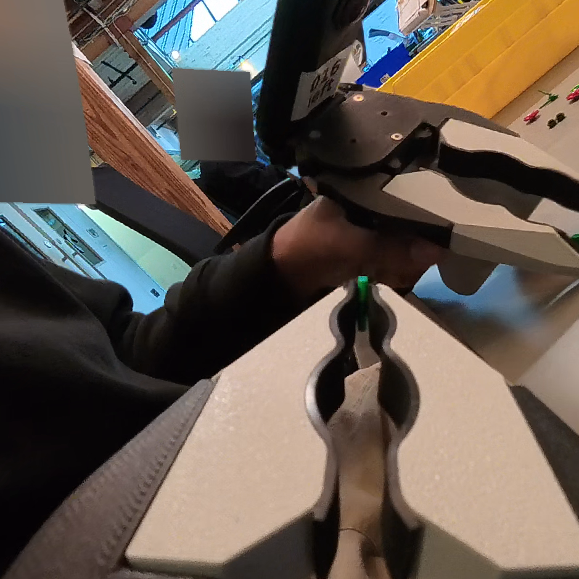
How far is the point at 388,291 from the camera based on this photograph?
0.125 metres

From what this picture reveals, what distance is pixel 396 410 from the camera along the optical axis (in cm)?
10.2

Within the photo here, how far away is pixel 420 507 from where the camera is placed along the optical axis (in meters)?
0.066

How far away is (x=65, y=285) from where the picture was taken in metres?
0.390

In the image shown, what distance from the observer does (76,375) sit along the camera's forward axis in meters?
0.280

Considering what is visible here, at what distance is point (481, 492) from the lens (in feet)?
0.220

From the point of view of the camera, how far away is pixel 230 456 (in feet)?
0.259

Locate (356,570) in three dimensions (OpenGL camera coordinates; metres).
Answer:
(0.026, -0.104, -0.172)

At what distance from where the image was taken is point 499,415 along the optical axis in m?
0.081

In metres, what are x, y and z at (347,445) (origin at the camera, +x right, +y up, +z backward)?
(0.030, -0.076, -0.229)

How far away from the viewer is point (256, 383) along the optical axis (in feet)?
0.312
